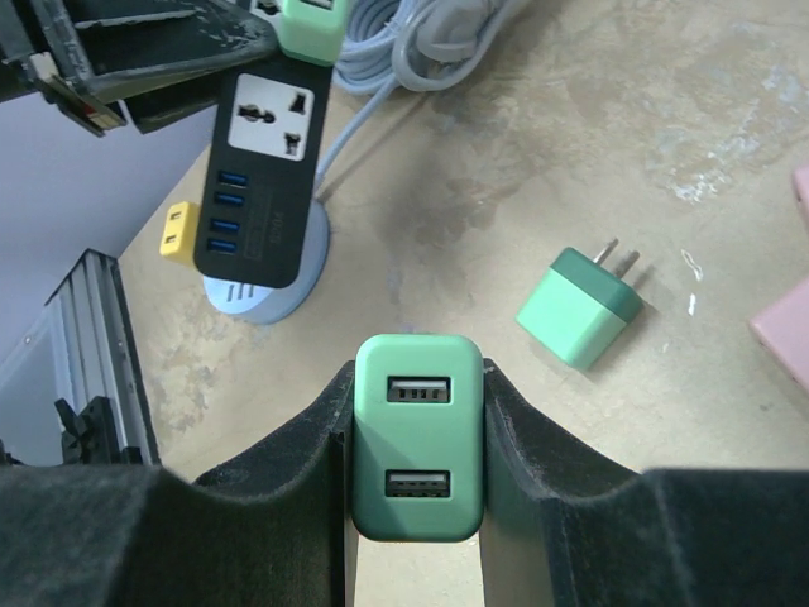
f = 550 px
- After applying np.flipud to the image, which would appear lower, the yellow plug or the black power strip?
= the black power strip
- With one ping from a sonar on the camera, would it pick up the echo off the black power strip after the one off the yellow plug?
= no
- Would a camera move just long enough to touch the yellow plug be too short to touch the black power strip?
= no
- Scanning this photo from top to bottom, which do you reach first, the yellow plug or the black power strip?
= the black power strip
